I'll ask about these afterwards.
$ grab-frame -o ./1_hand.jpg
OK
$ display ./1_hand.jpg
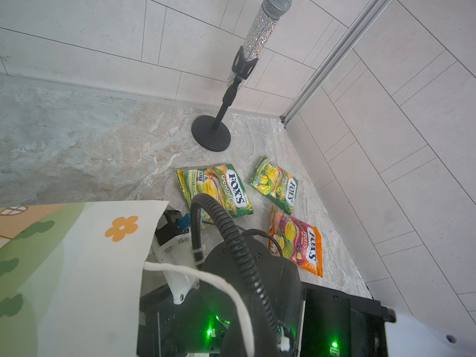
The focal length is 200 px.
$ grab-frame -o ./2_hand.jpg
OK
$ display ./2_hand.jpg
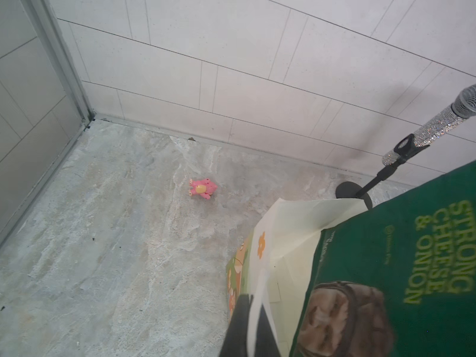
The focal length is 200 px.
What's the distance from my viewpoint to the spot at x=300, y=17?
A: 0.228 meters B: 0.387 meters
B
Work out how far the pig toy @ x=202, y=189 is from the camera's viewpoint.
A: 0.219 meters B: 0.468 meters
B
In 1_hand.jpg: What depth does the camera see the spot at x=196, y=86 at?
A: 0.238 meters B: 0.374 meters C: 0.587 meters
C
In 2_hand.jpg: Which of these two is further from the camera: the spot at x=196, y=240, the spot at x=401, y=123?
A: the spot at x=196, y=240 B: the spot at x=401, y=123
B
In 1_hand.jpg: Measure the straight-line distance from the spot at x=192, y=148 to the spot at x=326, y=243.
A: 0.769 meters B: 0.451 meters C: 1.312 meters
B
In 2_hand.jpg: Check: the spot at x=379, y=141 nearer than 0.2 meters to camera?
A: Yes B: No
B
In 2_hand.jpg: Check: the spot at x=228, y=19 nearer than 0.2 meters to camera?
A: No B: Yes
A
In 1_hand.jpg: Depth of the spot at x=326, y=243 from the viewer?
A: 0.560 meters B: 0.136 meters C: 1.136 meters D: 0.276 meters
A
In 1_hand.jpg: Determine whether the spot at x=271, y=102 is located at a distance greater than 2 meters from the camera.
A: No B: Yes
A
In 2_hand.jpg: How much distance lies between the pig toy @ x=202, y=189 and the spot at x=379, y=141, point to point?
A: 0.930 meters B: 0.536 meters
B
